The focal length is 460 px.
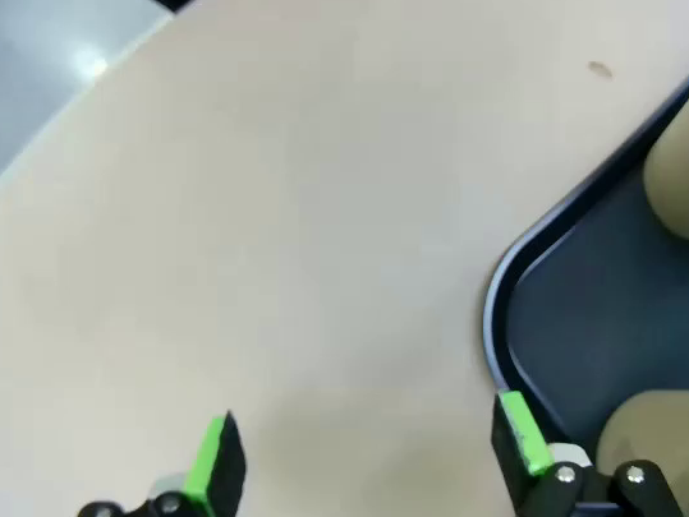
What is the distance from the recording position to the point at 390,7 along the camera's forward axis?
0.910 feet

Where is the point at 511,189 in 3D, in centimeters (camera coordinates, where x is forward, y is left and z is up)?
(24.2, -9.2, 3.8)

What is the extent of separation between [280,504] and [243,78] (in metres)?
0.262

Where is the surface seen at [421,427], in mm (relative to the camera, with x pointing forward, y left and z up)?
(227, -40, -87)

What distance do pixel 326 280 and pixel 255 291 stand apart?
1.62 inches

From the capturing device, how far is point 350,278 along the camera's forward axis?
0.248m

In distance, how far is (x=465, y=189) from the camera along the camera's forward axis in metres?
0.246

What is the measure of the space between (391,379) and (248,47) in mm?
231

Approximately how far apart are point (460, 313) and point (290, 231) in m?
0.103

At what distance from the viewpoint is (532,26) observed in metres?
0.258

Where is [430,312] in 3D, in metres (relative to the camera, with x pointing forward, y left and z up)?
(0.238, -0.044, -0.028)

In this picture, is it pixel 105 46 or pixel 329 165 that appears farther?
pixel 105 46

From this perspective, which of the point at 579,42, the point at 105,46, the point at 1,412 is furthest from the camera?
the point at 105,46

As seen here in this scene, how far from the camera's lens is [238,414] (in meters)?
0.244

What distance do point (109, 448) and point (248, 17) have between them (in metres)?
0.307

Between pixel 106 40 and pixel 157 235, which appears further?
pixel 106 40

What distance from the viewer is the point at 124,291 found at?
0.270m

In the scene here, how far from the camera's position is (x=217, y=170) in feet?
0.900

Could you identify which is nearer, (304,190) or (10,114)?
(304,190)

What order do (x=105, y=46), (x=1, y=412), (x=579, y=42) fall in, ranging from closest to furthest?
(x=579, y=42)
(x=1, y=412)
(x=105, y=46)

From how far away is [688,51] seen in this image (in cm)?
23.6

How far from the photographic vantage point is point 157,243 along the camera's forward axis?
10.71 inches

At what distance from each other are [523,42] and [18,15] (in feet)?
7.981
